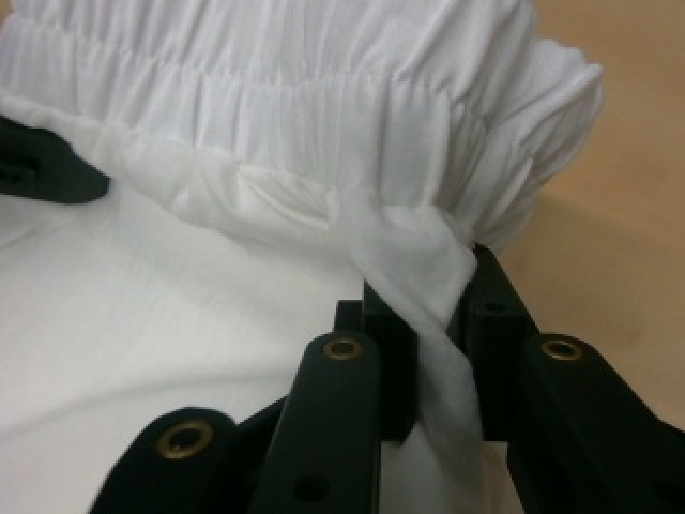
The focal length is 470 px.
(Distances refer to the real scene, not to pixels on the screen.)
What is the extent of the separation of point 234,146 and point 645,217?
14.6cm

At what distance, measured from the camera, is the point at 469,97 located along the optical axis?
85 millimetres

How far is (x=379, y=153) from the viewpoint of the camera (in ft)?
0.28

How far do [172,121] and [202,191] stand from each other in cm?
2.1

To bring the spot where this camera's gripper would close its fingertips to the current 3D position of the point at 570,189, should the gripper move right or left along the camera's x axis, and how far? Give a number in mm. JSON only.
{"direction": "right", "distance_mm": 71}

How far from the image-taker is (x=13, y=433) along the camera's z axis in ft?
0.35

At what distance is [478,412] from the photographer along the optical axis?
0.08 metres

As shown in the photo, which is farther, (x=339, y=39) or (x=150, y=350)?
(x=150, y=350)

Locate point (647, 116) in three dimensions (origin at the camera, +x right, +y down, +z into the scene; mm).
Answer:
(130, -60, 187)

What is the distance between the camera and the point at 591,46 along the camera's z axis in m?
0.22

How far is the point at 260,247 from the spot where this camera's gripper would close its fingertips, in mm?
39

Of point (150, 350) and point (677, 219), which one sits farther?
point (677, 219)

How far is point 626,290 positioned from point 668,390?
0.112ft

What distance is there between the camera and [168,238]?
0.438 feet

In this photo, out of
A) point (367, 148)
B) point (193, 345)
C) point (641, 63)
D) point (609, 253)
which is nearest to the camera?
point (367, 148)

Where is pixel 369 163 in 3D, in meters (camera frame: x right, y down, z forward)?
(0.005, -0.017, 0.087)

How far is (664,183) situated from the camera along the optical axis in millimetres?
168

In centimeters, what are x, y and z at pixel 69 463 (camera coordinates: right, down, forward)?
(-5.7, 4.4, 10.2)

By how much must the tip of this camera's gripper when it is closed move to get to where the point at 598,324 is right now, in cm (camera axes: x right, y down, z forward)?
(6.5, 1.5, 3.3)

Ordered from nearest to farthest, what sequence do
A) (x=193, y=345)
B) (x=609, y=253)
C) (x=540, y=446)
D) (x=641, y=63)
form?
(x=540, y=446), (x=193, y=345), (x=609, y=253), (x=641, y=63)

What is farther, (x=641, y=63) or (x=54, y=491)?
(x=641, y=63)

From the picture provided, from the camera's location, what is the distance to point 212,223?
0.12 m

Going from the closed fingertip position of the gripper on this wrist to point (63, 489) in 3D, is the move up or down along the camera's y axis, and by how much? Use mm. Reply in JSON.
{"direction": "down", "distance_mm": 41}

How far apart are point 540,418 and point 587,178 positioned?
143 mm

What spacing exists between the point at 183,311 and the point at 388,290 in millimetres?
65

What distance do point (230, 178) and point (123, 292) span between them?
0.05 metres

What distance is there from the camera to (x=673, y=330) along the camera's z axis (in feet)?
0.46
